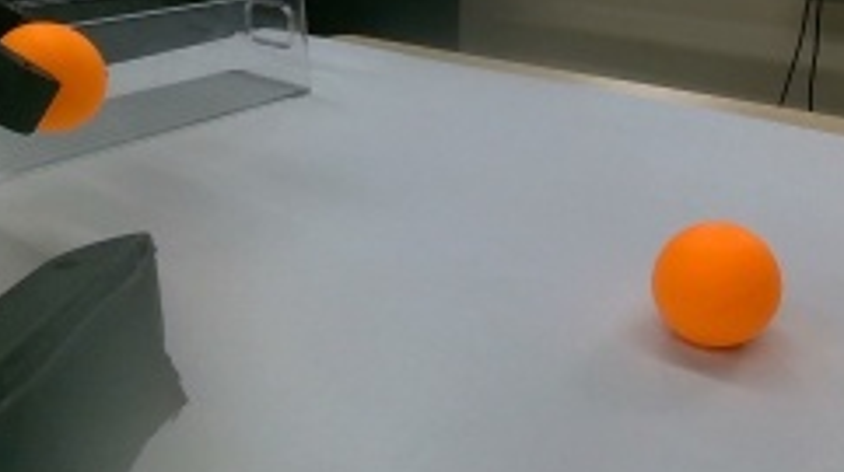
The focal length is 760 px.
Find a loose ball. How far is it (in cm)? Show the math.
Position in the image: (716, 281)
Edges: (653, 284), (782, 284)
Apparent span = 782 - 653 = 129 px
Real span ≈ 3.8 cm
Depth = focal length × real span / apparent span = 760 × 3.8 / 129 = 22.4 cm
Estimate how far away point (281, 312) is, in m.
0.27
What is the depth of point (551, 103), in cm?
48.3
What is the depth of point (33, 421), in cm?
6.3
